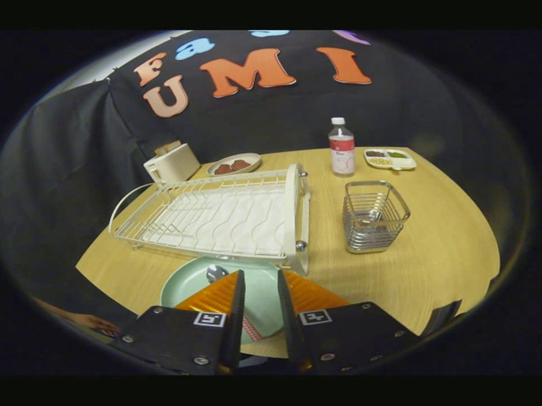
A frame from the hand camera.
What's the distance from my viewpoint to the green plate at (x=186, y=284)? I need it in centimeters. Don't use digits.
Twenty-six centimetres
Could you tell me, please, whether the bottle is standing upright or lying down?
Standing upright
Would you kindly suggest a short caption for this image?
Gripper facing a table of kitchen items
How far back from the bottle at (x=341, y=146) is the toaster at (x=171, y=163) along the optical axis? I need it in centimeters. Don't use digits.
Nineteen centimetres
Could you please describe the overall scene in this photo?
A gripper reaches toward a light wooden table set with a white dish rack, a pale green plate, a wire basket, a bottle and some other kitchen items. Behind the table hangs a dark cloth decorated with large colourful letters.
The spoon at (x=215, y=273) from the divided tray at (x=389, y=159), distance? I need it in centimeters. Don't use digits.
Fifty-five centimetres
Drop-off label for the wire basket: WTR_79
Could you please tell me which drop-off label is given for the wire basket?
WTR_79
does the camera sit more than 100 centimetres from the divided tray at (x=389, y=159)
No
